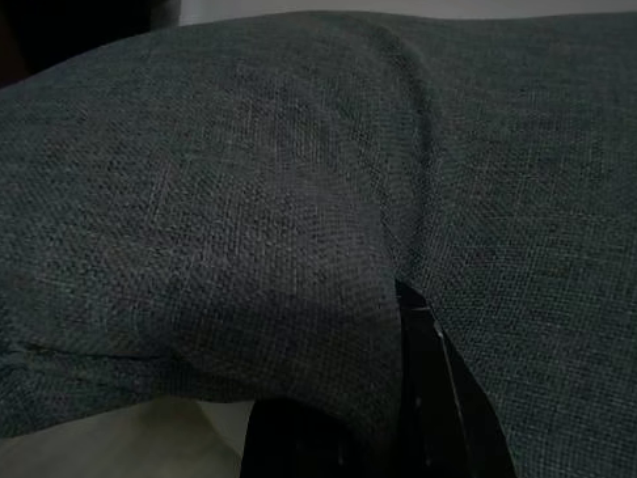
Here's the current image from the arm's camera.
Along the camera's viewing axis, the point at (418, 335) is 7.6 cm out.
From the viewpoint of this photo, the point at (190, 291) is 6.6 cm away.
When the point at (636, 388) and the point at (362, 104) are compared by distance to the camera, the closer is the point at (636, 388).
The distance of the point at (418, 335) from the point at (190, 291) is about 3.2 cm.
